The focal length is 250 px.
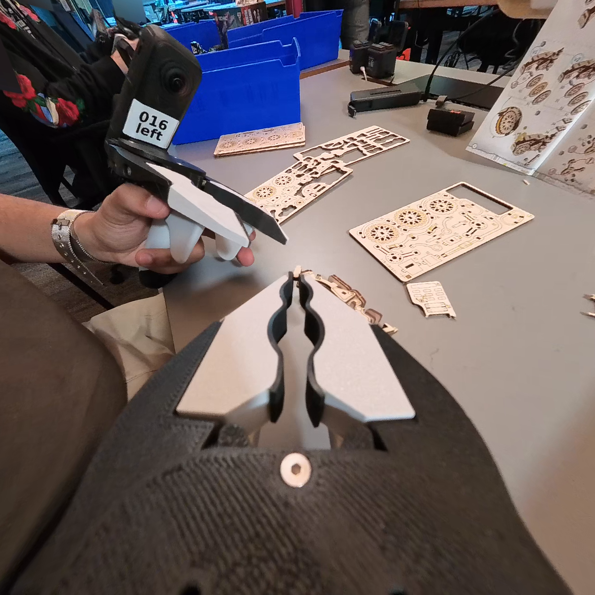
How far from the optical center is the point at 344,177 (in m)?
0.344

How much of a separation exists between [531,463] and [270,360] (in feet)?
0.548

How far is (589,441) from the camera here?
14.1 centimetres

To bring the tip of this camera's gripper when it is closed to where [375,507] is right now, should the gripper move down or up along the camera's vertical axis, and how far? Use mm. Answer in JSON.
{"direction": "down", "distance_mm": 52}

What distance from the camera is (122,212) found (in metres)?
0.208

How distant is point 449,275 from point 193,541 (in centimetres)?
24.8

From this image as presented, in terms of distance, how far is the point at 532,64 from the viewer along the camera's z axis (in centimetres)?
27.1

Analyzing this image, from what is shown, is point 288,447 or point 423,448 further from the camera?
point 288,447

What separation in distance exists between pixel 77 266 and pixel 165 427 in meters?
0.293

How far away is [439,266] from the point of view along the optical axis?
0.766 ft

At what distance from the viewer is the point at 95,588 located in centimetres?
3.7

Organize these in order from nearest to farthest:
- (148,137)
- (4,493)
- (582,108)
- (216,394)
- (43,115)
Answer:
(216,394)
(4,493)
(148,137)
(582,108)
(43,115)

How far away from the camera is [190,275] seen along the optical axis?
26.9 centimetres

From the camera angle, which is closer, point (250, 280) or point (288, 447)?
point (288, 447)

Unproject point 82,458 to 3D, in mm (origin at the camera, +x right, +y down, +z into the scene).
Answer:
(-170, 127, 197)

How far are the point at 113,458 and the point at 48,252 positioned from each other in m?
0.312

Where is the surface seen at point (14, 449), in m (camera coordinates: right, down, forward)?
(-0.190, 0.102, 0.168)

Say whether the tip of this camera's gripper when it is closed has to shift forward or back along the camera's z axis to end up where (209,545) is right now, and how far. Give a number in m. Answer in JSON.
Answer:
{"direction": "back", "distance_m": 0.112}

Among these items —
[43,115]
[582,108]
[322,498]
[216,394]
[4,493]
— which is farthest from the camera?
[43,115]

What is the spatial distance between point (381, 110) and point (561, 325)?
0.502 metres

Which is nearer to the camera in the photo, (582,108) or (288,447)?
(288,447)

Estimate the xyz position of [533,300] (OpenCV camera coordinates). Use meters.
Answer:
(0.189, 0.002, 0.200)

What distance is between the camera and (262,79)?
430 mm

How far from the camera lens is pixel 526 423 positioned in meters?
0.150

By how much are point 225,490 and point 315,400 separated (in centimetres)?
3.3

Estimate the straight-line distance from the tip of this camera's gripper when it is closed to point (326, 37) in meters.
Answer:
0.956

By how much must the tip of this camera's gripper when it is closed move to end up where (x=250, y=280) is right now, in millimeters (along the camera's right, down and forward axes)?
(-48, -3, 100)
